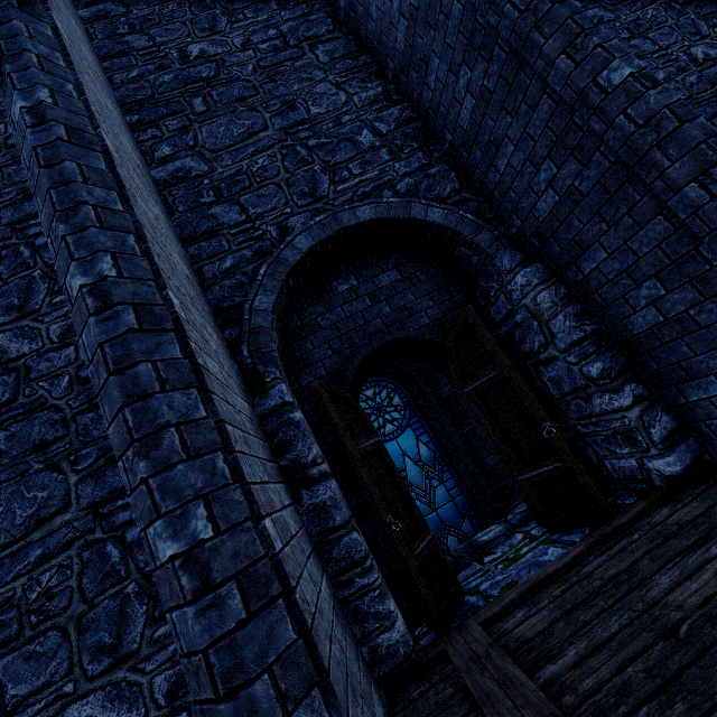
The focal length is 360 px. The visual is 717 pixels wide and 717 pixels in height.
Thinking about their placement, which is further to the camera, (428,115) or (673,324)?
(428,115)

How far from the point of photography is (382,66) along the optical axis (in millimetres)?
5230

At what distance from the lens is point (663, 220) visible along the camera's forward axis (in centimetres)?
285

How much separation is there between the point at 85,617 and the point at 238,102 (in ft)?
20.0

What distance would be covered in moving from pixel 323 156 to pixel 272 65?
1890 mm

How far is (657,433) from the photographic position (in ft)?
11.3

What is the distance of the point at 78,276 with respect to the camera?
1.98m

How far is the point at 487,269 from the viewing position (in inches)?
174

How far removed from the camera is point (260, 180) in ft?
14.9

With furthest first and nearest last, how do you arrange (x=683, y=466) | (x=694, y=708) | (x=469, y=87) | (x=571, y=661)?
(x=469, y=87)
(x=683, y=466)
(x=571, y=661)
(x=694, y=708)

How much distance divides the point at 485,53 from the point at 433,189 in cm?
138

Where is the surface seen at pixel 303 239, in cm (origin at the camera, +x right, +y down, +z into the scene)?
(-65, -139, 418)

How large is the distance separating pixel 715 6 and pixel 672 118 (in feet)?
21.9

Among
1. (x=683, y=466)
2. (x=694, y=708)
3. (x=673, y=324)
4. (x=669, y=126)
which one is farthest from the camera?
(x=683, y=466)

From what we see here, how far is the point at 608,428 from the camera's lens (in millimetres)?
3785

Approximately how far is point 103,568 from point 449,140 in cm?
596

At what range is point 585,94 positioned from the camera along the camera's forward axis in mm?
2932

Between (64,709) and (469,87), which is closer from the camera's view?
(64,709)

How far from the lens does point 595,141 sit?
3.05 metres

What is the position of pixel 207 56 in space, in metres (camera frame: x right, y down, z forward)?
(-2.21, -4.43, 5.26)

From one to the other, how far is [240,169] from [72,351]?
2.89 m

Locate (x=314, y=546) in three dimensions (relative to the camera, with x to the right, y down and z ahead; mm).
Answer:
(-366, 1554, 2969)

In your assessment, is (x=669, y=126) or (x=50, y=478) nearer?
(x=669, y=126)
